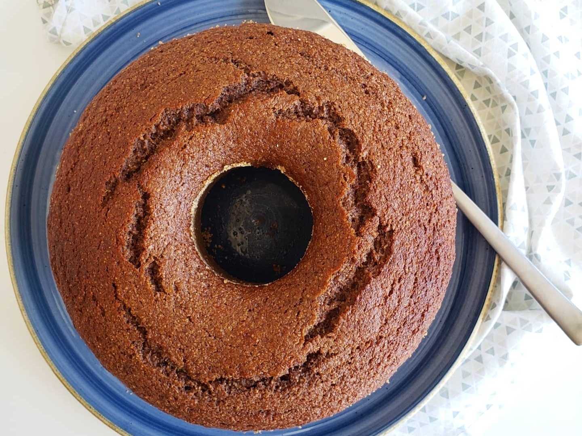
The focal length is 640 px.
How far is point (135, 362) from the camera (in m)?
0.341
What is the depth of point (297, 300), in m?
0.337
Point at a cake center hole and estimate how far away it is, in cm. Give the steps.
Location: (253, 224)
Opposite edges: (220, 274), (285, 175)
Span in the image = √((285 − 220)² + (274 − 175)²) = 118 px
Physical span ≈ 7.5 cm
Depth = focal length × physical span / span in the image = 640 × 7.5 / 118 = 40.7 cm
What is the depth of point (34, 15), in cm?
44.1
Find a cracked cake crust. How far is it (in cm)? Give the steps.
Location: (294, 311)
Opposite edges: (85, 114), (419, 340)
Span in the image = √((419 − 85)² + (340 − 114)²) = 403 px
Physical span ≈ 21.4 cm
Depth = focal length × physical span / span in the image = 640 × 21.4 / 403 = 34.0 cm
